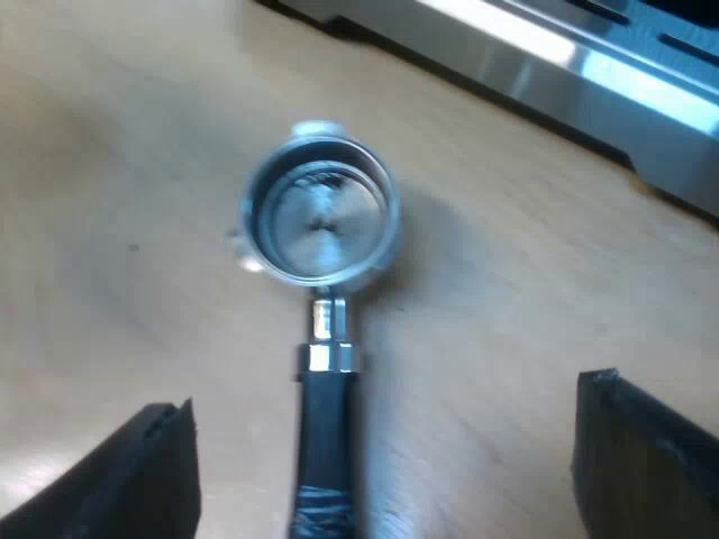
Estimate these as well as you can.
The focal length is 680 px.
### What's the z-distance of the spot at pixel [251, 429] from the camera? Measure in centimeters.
Roughly 29.0cm.

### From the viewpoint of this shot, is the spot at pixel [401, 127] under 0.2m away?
No.

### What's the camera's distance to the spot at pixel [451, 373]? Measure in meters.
Roughly 0.290m.

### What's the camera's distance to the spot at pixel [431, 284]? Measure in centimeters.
Roughly 30.5cm.

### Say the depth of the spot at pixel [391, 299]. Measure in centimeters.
Roughly 30.4cm.

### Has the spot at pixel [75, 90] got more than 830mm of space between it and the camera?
No.

